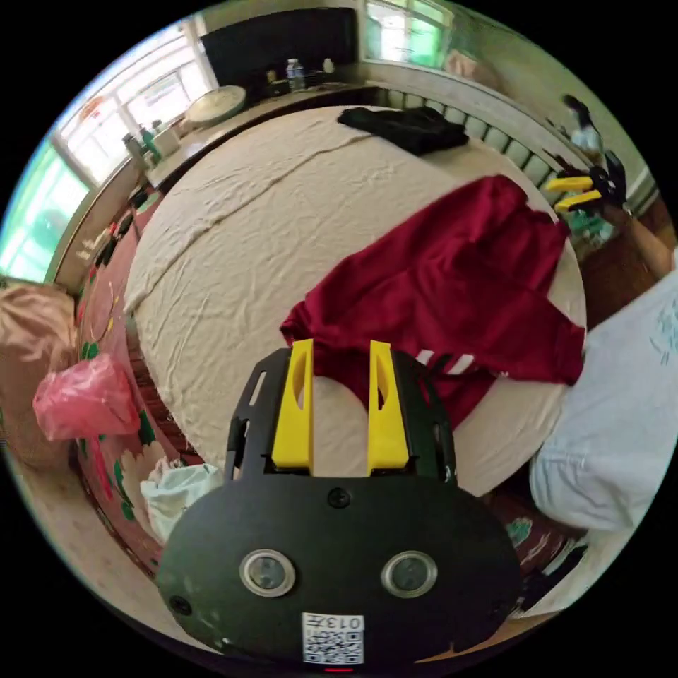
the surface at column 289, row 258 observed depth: 0.314 metres.
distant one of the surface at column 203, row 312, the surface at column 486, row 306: The surface at column 203, row 312.
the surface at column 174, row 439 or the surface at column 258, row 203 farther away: The surface at column 258, row 203.
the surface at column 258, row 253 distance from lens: 0.321 metres.
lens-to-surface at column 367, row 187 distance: 0.342 metres.
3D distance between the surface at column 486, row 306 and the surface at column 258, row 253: 0.402 metres.
